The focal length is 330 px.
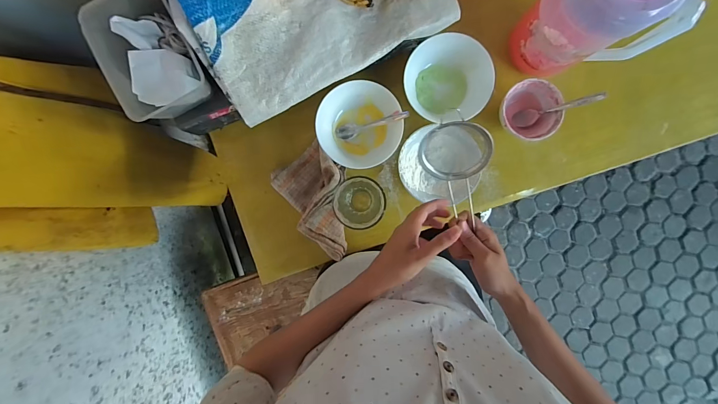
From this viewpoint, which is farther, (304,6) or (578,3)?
(304,6)

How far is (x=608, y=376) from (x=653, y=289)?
1.343 ft

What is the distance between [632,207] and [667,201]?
14.6 cm

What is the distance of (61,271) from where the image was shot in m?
0.63

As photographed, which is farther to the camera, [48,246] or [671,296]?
[671,296]

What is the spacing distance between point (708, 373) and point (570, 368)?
5.359 ft

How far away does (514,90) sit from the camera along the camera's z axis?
1.747 feet

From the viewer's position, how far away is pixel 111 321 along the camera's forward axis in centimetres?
70.1

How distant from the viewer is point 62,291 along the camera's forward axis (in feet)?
2.02

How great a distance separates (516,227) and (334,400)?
4.245 ft

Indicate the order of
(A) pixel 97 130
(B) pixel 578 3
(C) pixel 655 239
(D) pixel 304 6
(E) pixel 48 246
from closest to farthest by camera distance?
(B) pixel 578 3 → (D) pixel 304 6 → (E) pixel 48 246 → (A) pixel 97 130 → (C) pixel 655 239

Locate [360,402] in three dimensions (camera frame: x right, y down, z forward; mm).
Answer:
(1, 148, 241)

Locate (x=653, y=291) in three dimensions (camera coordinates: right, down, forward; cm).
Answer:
(121.8, 36.9, 134.9)

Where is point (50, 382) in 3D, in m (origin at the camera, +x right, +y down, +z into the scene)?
(-0.522, 0.305, 0.551)

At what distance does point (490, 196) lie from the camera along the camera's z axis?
1.927 ft

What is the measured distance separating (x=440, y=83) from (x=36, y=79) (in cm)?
70.3

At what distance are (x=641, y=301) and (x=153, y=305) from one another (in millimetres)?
1782

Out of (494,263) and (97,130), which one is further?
(97,130)

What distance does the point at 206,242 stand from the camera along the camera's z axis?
1191 mm

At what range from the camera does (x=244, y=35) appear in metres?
0.44

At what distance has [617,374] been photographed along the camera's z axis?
1367mm

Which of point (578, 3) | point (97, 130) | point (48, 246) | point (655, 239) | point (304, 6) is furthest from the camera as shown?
point (655, 239)

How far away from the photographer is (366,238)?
60.1 centimetres
